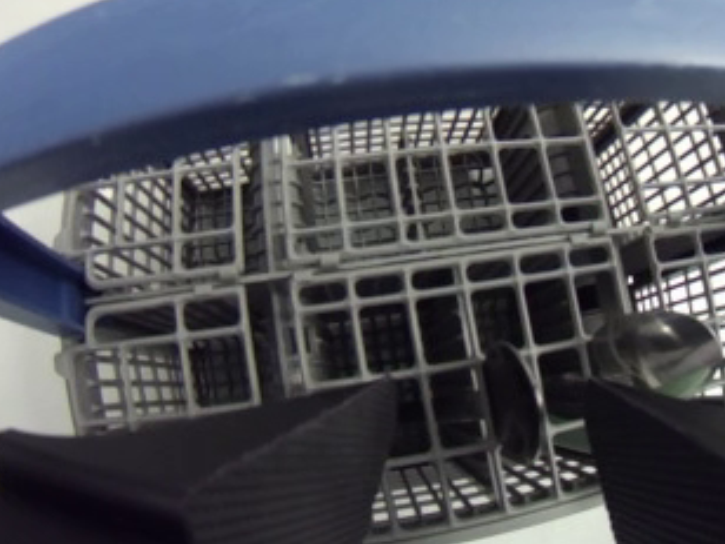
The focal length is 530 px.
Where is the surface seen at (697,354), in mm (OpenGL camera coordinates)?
(80, -21, -110)

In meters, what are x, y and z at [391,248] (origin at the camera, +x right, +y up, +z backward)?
(0.007, 0.006, -0.136)

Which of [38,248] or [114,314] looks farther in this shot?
[114,314]

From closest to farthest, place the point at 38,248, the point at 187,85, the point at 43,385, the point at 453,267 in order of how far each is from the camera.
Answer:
the point at 187,85 < the point at 38,248 < the point at 453,267 < the point at 43,385

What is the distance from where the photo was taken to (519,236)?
13.8 centimetres

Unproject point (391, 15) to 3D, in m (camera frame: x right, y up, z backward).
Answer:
(0.002, 0.021, -0.040)

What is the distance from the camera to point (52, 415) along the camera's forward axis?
24.3 cm

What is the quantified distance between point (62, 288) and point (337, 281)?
0.243 feet

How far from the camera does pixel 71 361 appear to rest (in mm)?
129

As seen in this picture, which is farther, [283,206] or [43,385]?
[43,385]

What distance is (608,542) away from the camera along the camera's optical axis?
0.227 meters

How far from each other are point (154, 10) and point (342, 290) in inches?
4.25

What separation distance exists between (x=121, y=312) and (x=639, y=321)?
13.5 cm

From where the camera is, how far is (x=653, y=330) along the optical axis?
11.5 cm

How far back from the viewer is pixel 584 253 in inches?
5.42

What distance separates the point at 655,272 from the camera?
0.443ft

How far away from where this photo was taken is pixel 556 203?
0.468 ft

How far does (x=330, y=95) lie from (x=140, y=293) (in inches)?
4.45

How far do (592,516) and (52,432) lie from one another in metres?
0.282

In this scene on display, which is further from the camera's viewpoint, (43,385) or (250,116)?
(43,385)

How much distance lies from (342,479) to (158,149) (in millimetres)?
63

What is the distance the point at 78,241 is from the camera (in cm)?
13.8

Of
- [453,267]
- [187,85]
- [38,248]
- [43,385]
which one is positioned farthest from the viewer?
[43,385]
